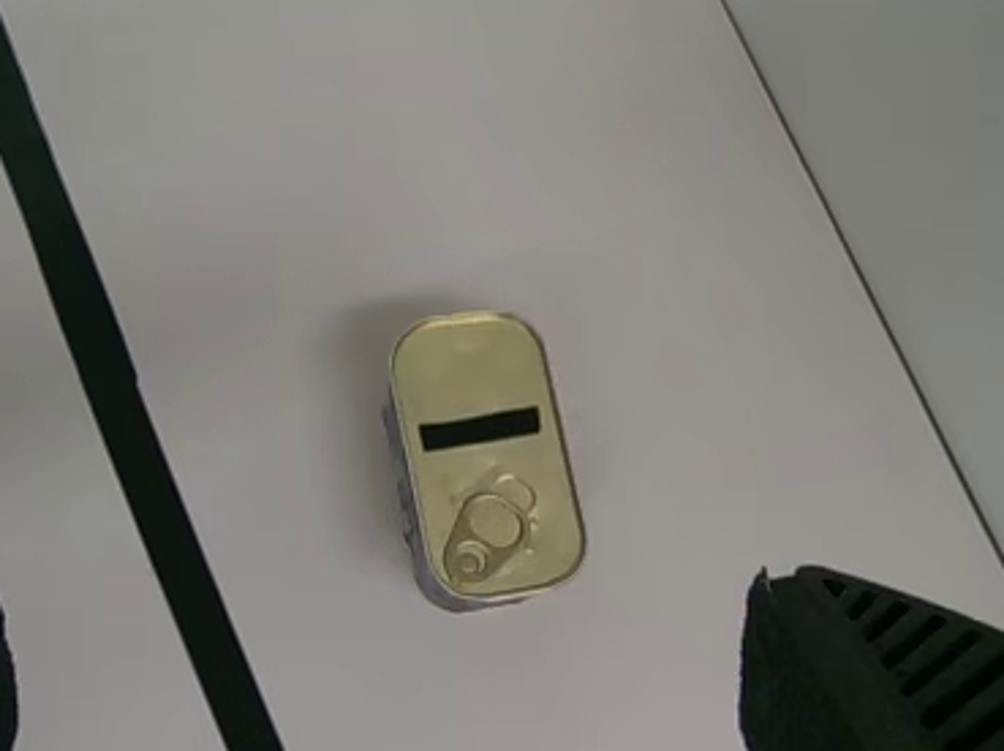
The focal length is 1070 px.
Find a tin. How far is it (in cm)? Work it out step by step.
Pixel: (472, 393)
Edge pixels: (459, 315), (507, 602)
Apparent size = sqrt((507 - 459)^2 + (602 - 315)^2) = 291 px
Actual size: about 10.2 cm
Distance from the camera = focal length * actual size / apparent size = 1070 * 10.2 / 291 = 37.5 cm
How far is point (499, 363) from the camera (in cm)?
37.6
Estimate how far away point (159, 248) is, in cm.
41.2
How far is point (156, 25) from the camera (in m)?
0.433
